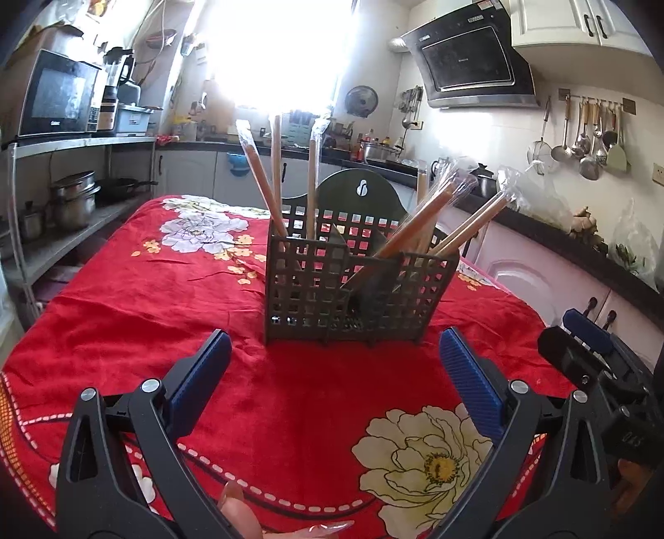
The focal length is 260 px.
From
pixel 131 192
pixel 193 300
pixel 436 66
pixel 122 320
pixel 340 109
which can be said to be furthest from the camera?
pixel 340 109

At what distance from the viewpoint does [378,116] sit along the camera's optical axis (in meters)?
1.988

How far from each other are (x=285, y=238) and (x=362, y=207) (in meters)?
0.107

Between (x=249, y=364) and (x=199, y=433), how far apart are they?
7.6 cm

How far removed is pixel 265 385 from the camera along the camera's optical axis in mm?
178

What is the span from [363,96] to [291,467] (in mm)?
2384

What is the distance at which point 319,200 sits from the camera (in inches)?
9.87

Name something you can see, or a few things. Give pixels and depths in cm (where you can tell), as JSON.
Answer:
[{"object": "red floral tablecloth", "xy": [158, 290], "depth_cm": 24.1}, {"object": "microwave", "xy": [58, 100]}, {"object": "dark green lattice utensil holder", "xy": [353, 286], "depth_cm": 22.0}]

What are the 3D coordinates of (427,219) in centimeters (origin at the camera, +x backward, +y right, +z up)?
(-17.5, 6.9, 3.3)

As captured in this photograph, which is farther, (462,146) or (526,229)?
(462,146)

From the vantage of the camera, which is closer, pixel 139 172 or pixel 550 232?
pixel 550 232

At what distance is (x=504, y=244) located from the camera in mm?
540

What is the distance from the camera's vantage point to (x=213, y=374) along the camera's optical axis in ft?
0.281

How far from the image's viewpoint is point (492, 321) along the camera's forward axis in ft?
1.001

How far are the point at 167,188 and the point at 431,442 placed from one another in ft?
5.679

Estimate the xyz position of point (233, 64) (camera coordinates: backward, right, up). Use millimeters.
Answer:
(-1555, -827, 1702)

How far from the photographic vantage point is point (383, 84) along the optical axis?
6.157ft

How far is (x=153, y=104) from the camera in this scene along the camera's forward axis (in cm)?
121.0
